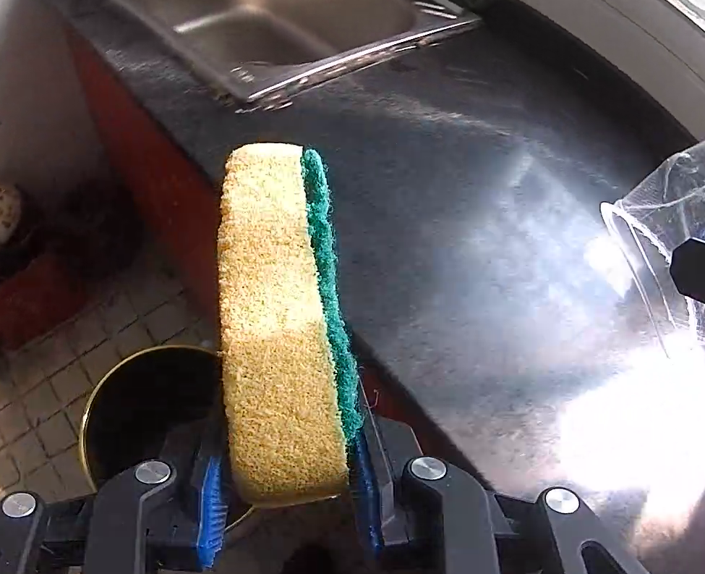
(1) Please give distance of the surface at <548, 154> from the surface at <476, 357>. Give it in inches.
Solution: Approximately 9.6in
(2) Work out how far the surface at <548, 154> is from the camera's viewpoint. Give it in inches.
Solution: Approximately 16.0in
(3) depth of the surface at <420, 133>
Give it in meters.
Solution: Approximately 0.383m
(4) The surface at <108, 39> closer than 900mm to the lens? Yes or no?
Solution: Yes
